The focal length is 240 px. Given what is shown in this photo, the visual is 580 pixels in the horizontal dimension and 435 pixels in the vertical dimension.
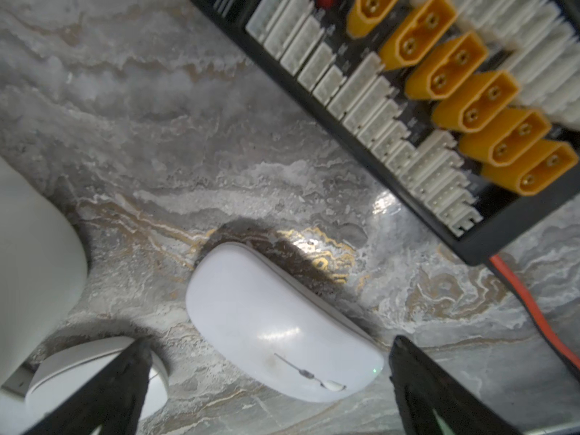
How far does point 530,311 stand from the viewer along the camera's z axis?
0.126m

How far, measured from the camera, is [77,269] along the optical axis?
12.1 cm

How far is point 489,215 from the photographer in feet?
0.323

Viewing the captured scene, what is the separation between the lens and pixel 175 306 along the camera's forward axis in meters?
0.142

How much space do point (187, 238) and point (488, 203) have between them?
0.132 metres

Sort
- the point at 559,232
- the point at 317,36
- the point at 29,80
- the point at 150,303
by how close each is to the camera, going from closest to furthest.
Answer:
1. the point at 317,36
2. the point at 29,80
3. the point at 559,232
4. the point at 150,303

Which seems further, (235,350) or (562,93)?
(235,350)

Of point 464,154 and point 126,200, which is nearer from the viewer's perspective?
point 464,154

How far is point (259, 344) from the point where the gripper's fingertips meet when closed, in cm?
2.7

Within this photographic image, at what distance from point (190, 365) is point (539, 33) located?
0.717 feet

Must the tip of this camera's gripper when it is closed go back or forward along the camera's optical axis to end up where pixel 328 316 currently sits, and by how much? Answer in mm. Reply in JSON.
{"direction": "forward", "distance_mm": 21}

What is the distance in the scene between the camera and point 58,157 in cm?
11.1

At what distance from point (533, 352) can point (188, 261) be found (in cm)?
19.6

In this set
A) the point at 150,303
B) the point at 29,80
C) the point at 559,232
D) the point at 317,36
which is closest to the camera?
the point at 317,36

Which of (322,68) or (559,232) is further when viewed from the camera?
(559,232)

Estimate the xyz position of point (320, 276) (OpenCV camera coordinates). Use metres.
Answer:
(0.016, 0.029, 0.133)

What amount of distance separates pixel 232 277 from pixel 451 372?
5.66 inches

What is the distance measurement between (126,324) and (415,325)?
175mm

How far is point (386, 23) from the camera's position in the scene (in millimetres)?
75

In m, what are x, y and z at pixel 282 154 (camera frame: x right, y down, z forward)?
(-0.004, -0.026, 0.108)

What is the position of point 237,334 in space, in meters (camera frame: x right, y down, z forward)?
(-0.026, 0.054, 0.120)

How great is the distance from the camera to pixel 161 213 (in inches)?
4.71

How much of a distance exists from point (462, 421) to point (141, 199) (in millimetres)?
139

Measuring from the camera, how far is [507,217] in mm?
98

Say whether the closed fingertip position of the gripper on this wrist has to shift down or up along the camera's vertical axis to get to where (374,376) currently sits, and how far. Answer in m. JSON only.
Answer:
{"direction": "down", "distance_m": 0.028}

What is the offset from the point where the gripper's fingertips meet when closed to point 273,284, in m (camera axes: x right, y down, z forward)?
(-0.002, -0.020, 0.015)

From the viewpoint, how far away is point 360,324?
0.475ft
